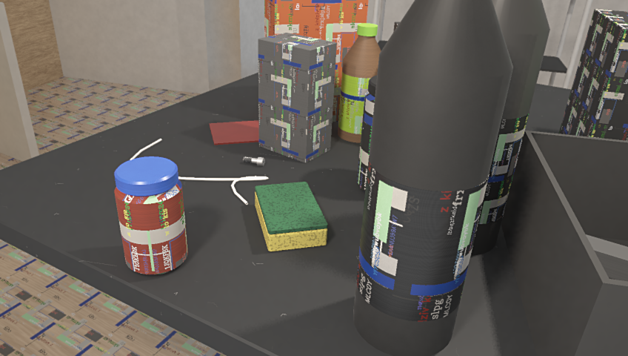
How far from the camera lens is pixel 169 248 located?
1.549 feet

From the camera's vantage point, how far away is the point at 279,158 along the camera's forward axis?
2.395ft

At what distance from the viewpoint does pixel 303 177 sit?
0.679 meters

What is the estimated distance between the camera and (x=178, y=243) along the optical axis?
480 millimetres

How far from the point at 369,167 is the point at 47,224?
389 millimetres

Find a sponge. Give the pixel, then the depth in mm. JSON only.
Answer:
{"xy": [289, 216], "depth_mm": 536}

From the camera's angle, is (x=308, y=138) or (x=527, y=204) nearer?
(x=527, y=204)

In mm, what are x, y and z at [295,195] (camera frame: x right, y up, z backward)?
(-22, -20, -578)

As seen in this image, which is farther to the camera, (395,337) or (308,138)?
(308,138)

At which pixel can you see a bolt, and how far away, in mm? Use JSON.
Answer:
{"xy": [255, 161], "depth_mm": 700}

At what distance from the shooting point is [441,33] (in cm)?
30.0

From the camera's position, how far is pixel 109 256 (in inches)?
19.97

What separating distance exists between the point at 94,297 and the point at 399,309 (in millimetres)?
1719

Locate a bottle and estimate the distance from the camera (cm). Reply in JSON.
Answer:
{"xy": [357, 81], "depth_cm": 74.9}

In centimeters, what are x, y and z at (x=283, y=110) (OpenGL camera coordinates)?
(-4.4, 9.5, -70.8)

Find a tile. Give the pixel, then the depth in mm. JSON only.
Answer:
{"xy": [235, 132], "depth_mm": 803}

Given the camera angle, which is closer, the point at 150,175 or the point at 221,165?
the point at 150,175

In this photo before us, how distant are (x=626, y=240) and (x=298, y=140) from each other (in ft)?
1.386

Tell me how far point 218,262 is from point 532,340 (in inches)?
11.81

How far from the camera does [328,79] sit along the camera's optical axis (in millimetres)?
699

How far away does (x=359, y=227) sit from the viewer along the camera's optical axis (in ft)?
1.887
